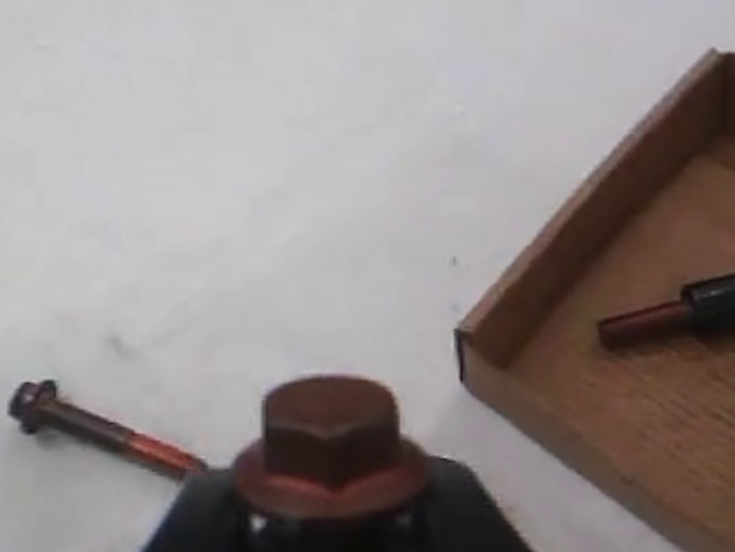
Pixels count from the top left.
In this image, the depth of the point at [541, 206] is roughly 41.3 cm.
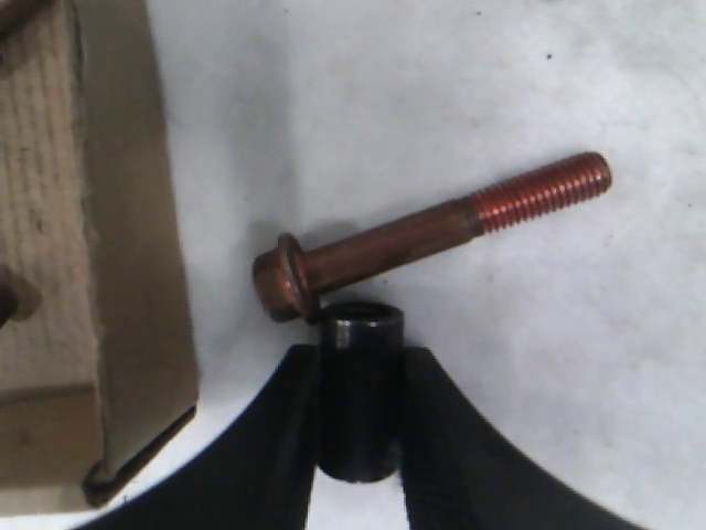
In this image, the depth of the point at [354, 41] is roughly 12.0 cm.
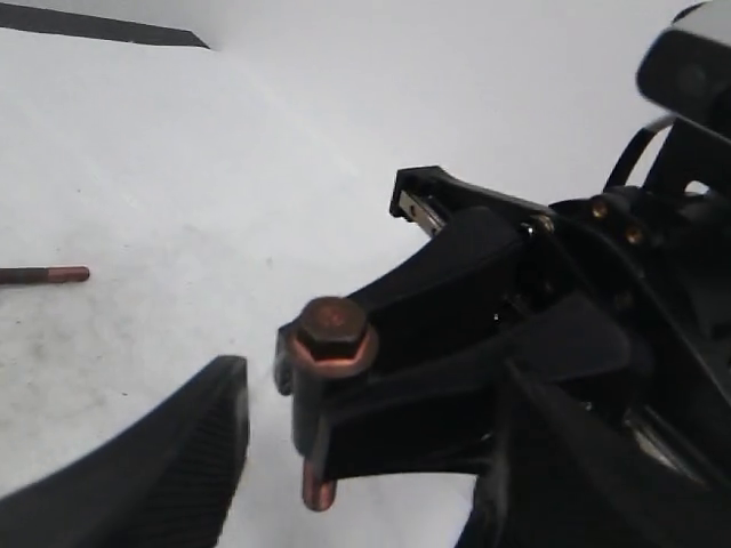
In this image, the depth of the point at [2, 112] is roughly 45.8 cm.
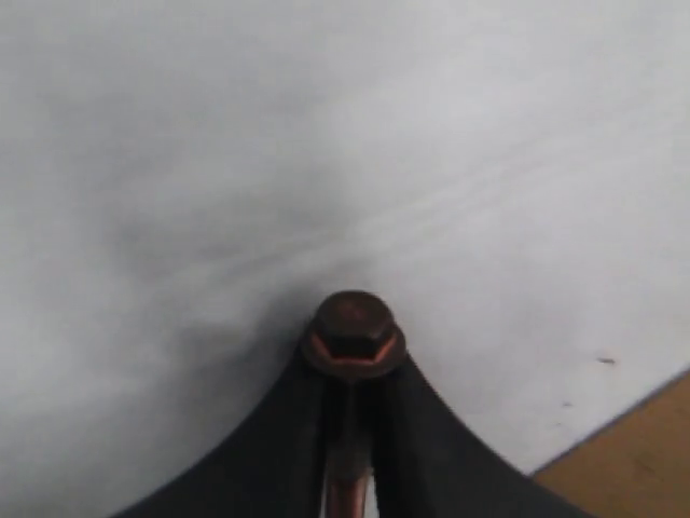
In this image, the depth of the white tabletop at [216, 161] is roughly 9.8 cm.
